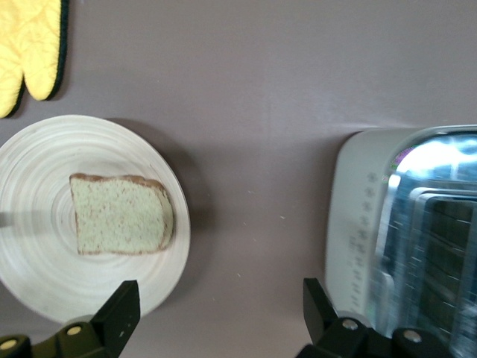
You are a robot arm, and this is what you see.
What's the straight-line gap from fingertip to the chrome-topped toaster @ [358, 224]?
about 170 millimeters

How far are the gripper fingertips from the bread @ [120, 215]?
about 278 millimeters

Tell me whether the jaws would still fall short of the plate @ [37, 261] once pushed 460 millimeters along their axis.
no

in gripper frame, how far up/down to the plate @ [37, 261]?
97 millimeters down

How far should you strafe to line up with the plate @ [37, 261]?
299 millimeters to the left

